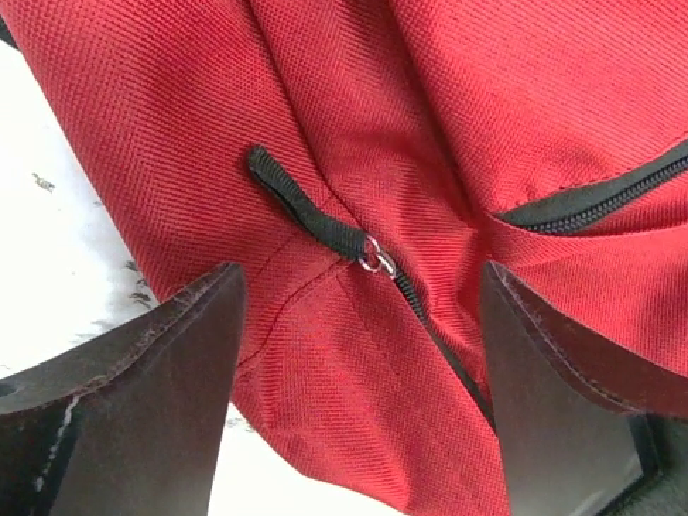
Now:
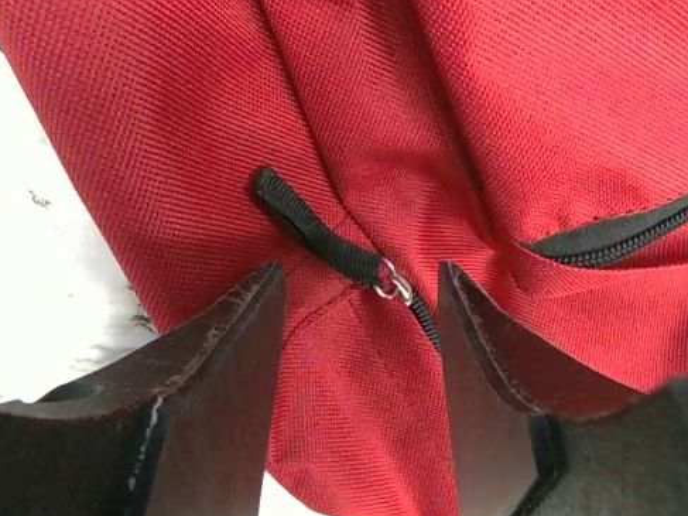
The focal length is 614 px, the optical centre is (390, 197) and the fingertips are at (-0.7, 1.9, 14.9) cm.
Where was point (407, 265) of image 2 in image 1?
[390, 241]
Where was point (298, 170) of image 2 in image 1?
[284, 148]
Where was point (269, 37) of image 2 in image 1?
[252, 25]
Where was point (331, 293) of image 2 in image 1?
[319, 268]
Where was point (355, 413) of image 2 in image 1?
[345, 384]
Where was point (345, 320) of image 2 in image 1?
[333, 294]
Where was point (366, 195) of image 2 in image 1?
[348, 174]
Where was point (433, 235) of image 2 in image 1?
[413, 212]
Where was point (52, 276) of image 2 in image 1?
[56, 254]
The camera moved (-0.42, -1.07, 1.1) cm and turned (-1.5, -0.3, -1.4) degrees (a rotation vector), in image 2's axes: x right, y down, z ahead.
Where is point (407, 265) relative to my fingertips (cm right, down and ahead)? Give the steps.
Same point in image 1: (390, 241)
Lens distortion: small
Without the rotation = (390, 241) rotated by (1.5, 0.3, 1.4) degrees = (392, 225)
Parallax in y = 225 - 265 = -40 px
Pixels from centre = 225 - 197 = 28 px
Depth = (focal length × move down - pixels from centre × move ahead) / parallax = (614 × (-1.07) - 28 × 1.1) / (-40) = (-656.98 - 30.8) / (-40) = -687.78 / (-40) = 17.2 cm
Right of the camera = (x - centre x) × depth / focal length = (407 - 390) × 17.2 / 614 = 0.5 cm
Down from the camera = (y - centre y) × depth / focal length = (265 - 197) × 17.2 / 614 = 1.9 cm
From the fingertips = (right, down, depth) - fingertips = (0.5, 1.9, 17.2) - (-0.7, 1.9, 14.9) = (1.2, 0.0, 2.3) cm
If I closed now, would that point be between the fingertips? maybe
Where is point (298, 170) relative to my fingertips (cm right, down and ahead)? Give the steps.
Same point in image 1: (284, 148)
Lens distortion: small
Without the rotation = (284, 148) rotated by (1.5, 0.3, 1.4) degrees = (288, 129)
Parallax in y = 129 - 170 = -41 px
Pixels from centre = 129 - 197 = -68 px
Depth = (focal length × move down - pixels from centre × move ahead) / parallax = (614 × (-1.07) - (-68) × 1.1) / (-41) = (-656.98 - (-74.8)) / (-41) = -582.18 / (-41) = 14.2 cm
Right of the camera = (x - centre x) × depth / focal length = (298 - 390) × 14.2 / 614 = -2.1 cm
Down from the camera = (y - centre y) × depth / focal length = (170 - 197) × 14.2 / 614 = -0.6 cm
From the fingertips = (right, down, depth) - fingertips = (-2.1, -0.6, 14.2) - (-0.7, 1.9, 14.9) = (-1.4, -2.5, -0.7) cm
If I closed now, would that point be between the fingertips? no
